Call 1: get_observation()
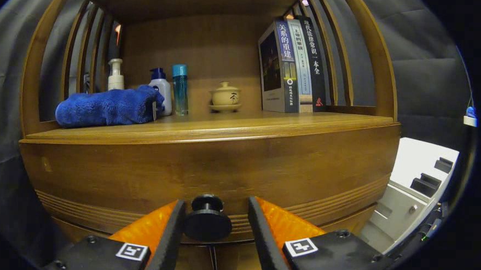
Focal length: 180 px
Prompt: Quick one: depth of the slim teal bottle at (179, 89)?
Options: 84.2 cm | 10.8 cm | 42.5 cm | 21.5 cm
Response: 42.5 cm

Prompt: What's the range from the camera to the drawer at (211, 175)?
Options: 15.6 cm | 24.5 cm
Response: 15.6 cm

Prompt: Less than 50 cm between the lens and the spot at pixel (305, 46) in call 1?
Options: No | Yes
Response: Yes

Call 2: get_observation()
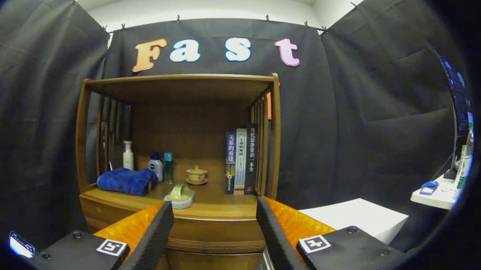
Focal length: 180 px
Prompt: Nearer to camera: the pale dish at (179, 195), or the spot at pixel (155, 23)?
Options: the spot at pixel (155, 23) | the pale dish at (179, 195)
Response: the pale dish at (179, 195)

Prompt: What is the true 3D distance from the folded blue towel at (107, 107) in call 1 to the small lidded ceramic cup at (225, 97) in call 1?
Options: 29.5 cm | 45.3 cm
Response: 29.5 cm

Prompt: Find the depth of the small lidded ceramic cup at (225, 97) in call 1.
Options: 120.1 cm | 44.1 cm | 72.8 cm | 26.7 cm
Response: 44.1 cm

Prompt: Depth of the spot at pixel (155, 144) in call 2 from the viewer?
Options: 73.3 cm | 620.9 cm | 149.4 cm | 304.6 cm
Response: 73.3 cm

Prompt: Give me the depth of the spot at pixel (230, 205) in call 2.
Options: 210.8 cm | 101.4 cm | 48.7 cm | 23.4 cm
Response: 48.7 cm

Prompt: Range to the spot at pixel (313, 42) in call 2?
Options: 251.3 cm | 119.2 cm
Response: 119.2 cm

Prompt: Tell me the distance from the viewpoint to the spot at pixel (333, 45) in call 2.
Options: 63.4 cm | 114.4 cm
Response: 114.4 cm

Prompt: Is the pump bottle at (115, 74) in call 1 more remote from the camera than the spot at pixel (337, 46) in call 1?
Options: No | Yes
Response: Yes

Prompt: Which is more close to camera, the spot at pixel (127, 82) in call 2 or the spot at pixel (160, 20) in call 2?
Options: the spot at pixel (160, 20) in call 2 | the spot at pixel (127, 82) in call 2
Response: the spot at pixel (127, 82) in call 2

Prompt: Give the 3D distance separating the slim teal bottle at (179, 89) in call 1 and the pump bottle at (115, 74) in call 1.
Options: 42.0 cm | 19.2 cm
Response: 19.2 cm

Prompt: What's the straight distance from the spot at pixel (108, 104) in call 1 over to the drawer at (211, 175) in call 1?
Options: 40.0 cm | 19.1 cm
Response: 19.1 cm

